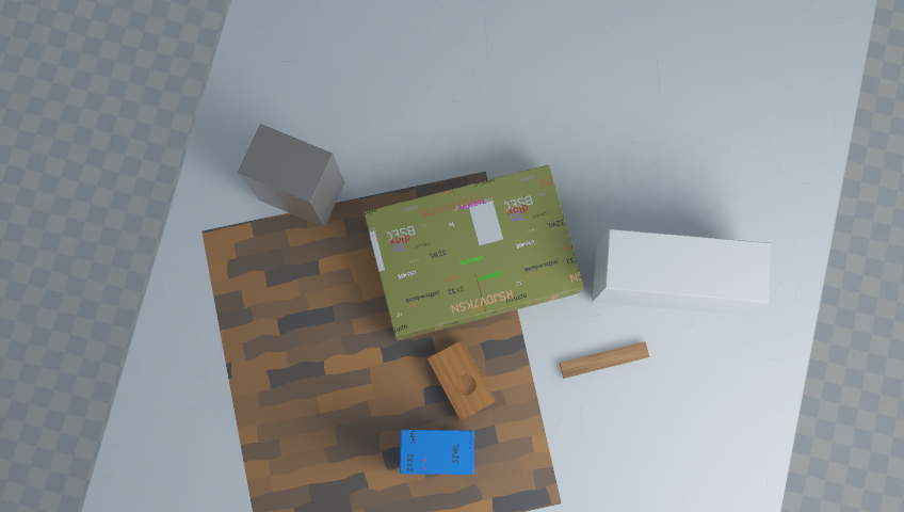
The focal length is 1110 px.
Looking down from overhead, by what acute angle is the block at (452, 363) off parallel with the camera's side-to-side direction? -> 62°
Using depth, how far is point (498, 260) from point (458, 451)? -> 20.4 cm
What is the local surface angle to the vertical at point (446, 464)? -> 90°
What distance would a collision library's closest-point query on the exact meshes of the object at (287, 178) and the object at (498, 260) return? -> 3.9 cm
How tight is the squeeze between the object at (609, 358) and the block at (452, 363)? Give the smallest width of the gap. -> 7.6 cm
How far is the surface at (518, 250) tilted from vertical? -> 90°
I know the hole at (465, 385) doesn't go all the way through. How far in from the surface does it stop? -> 0.4 cm
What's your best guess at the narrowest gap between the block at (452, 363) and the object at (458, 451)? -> 1.1 cm
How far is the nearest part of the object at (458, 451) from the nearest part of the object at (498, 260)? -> 9.5 cm
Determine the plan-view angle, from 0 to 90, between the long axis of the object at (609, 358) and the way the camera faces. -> 76°
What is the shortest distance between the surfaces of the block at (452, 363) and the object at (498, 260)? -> 1.8 cm
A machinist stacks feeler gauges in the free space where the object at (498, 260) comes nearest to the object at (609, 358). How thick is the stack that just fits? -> 6.6 cm
